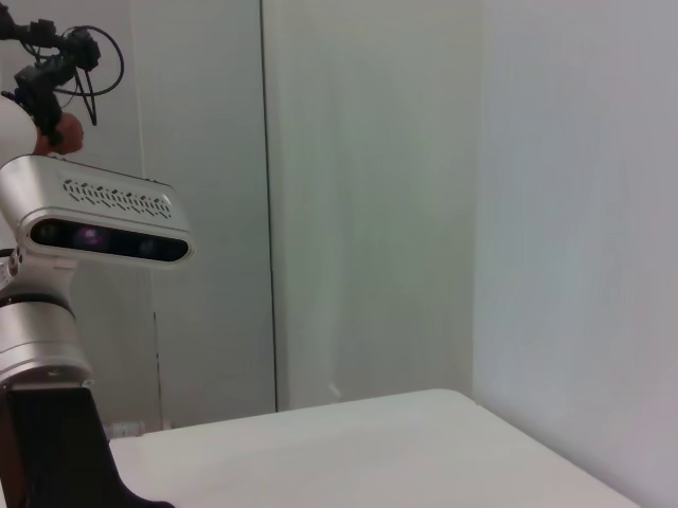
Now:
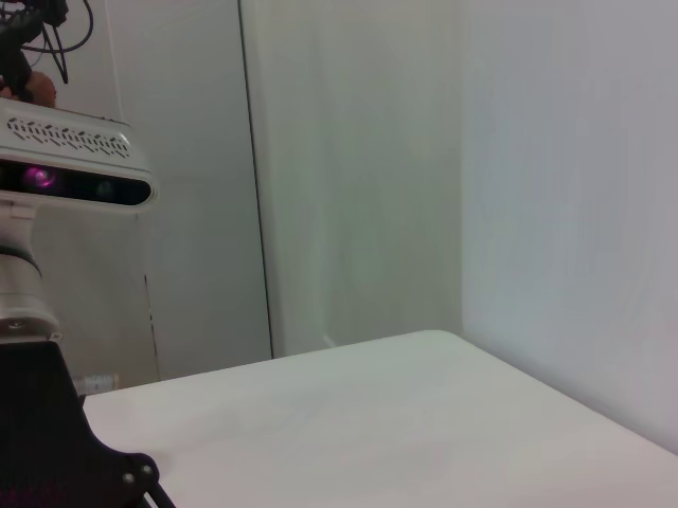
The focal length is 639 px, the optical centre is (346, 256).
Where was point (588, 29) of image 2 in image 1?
[606, 115]
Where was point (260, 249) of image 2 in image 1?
[269, 292]
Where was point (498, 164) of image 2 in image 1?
[515, 233]
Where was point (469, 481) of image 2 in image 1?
out of view
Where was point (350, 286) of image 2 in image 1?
[359, 335]
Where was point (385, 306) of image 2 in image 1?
[393, 358]
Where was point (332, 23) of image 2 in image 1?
[354, 83]
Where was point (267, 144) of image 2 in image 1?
[283, 191]
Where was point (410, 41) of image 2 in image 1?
[431, 106]
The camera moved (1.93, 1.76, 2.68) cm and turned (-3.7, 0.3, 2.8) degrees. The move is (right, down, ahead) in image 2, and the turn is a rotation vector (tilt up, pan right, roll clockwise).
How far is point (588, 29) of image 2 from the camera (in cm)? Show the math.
Same point in image 1: (606, 115)
Lens distortion: small
With the camera's turn undone = (606, 115) rotated by (3.7, -0.3, -2.8) degrees = (598, 59)
Shift in y = 59 - 29 = 30 px
Pixels from centre = 59 - 256 = -197 px
Depth = (focal length * move down - pixels from centre * move ahead) / shift = (639 * 1.76 - (-197) * 2.68) / 30 = (1124.64 - (-527.96)) / 30 = 1652.6 / 30 = 55.1 cm
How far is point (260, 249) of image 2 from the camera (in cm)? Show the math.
Same point in image 1: (269, 292)
Lens distortion: small
With the camera's turn undone = (269, 292) rotated by (3.7, -0.3, -2.8) degrees = (267, 255)
Shift in x = 267 - 260 = 7 px, too small to triangulate
Depth by eye: about 198.7 cm
